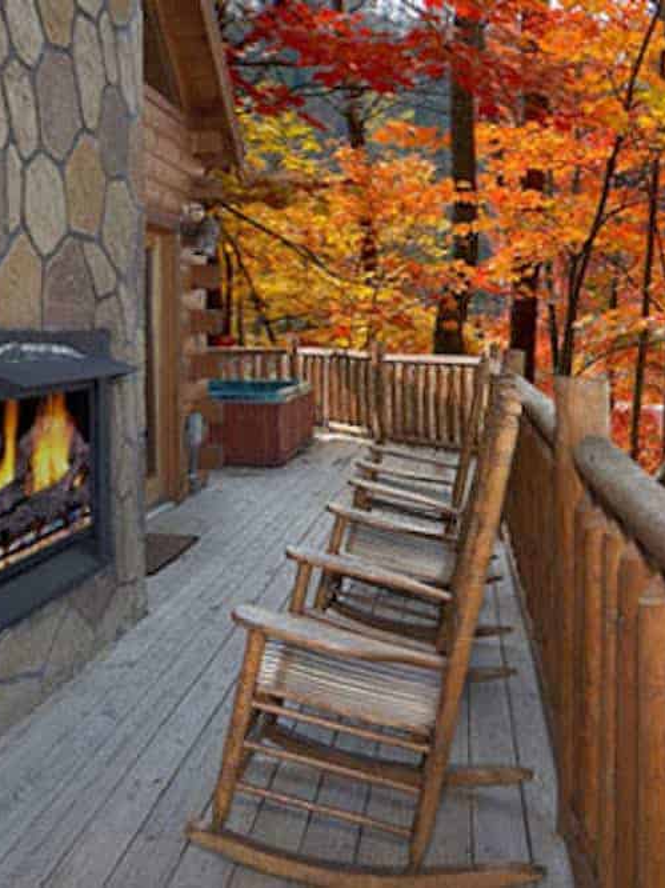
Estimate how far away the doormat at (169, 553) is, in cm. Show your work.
Opposite edges: (144, 539), (199, 539)
Physical span ~ 30.0 cm
Span in pixels = 199 - 144 = 55 px
Focal length ~ 1040 px
Distance from the camera = focal length * physical span / span in pixels = 1040 * 30.0 / 55 = 567.3 cm
